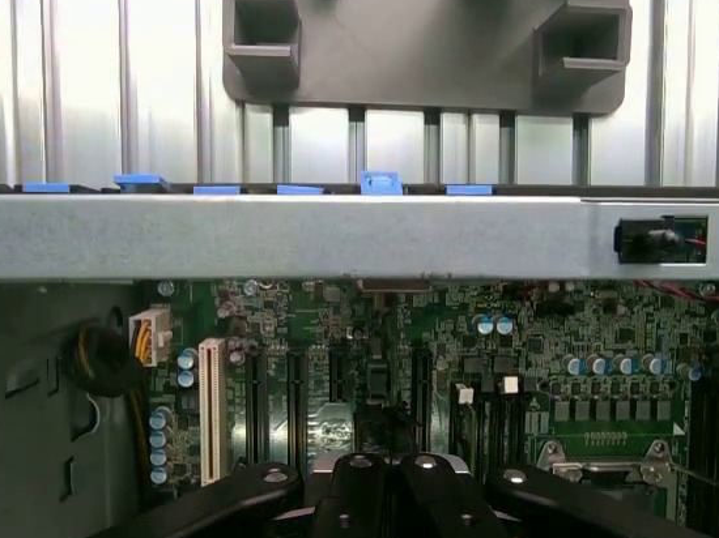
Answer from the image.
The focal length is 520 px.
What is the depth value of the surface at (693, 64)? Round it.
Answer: Estimated at 27 centimeters.
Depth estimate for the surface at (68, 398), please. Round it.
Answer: The surface at (68, 398) sits about 20 centimeters away.
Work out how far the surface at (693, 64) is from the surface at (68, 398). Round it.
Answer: Looks like 34 centimeters.
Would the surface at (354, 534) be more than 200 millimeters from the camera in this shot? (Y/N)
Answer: N
